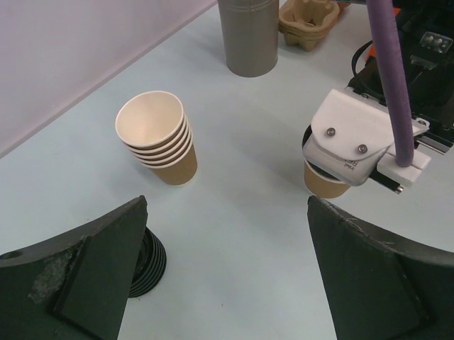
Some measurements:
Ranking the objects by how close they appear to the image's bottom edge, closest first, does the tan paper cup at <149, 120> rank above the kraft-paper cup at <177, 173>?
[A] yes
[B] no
B
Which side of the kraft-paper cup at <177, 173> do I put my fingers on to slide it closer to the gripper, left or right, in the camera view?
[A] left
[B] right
A
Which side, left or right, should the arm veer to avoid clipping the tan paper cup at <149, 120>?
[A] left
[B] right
B
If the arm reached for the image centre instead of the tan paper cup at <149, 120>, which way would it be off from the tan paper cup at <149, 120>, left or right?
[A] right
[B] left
A
